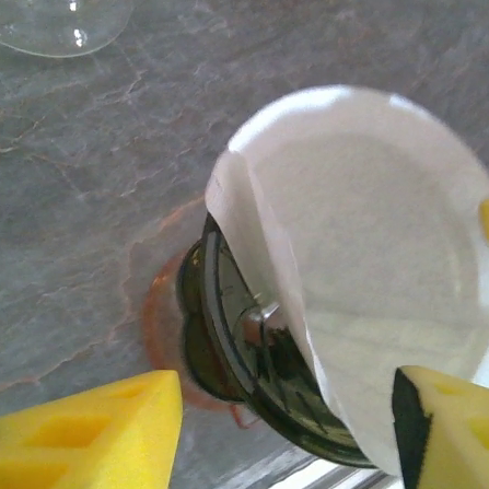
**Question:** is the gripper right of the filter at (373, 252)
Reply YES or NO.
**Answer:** NO

